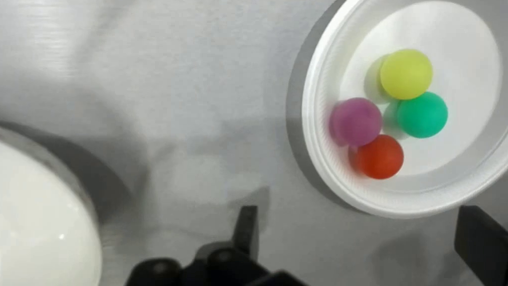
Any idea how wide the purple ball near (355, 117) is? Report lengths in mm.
43
